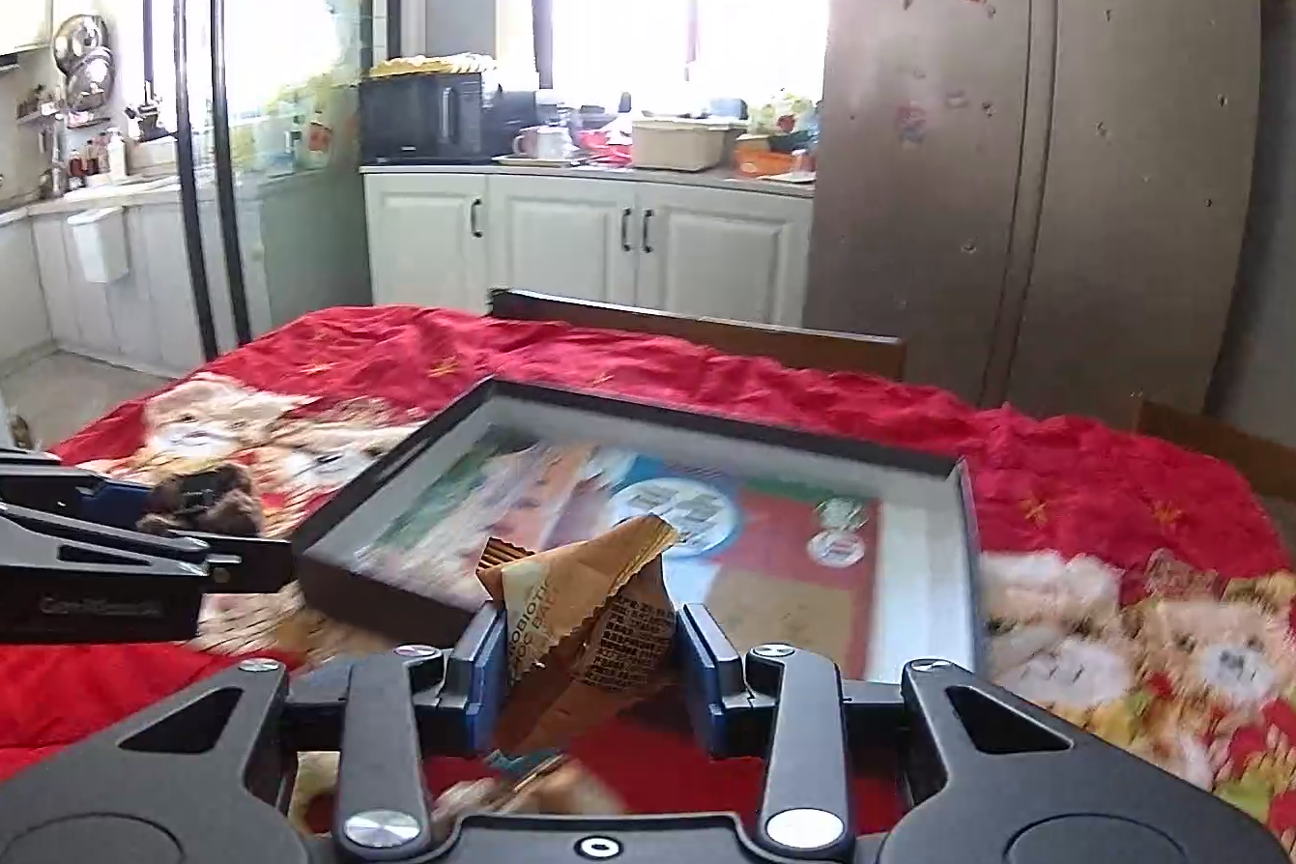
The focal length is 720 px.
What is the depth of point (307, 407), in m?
0.55
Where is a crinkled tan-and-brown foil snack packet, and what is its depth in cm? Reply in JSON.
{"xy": [588, 610], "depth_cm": 12.5}
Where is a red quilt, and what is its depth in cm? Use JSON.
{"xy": [1135, 566], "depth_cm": 35.5}
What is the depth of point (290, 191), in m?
1.99
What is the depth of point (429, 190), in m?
2.01
